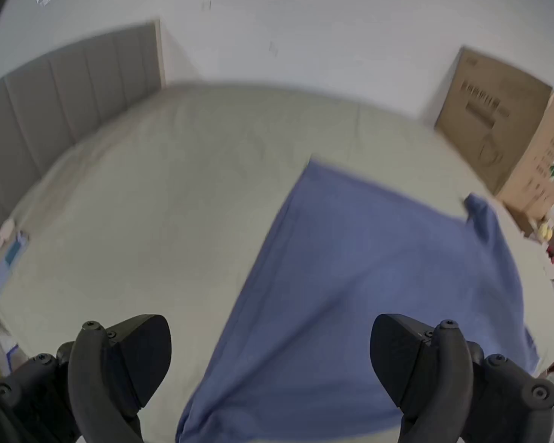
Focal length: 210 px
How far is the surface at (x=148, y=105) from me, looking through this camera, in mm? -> 686 mm.
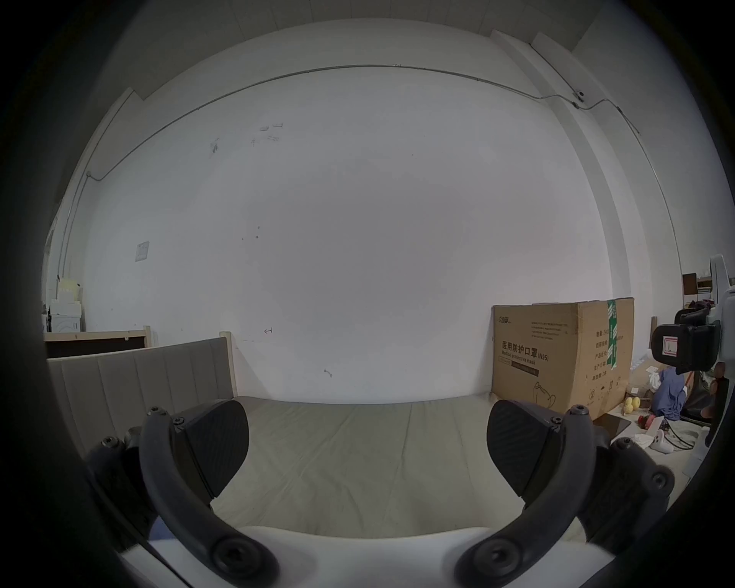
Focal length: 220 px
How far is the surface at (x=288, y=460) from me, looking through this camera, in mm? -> 548 mm.
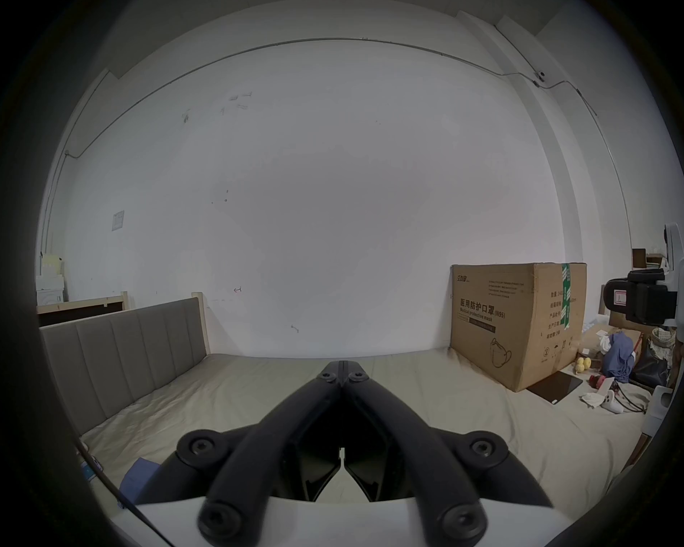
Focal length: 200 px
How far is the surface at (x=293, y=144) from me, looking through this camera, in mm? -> 1075 mm.
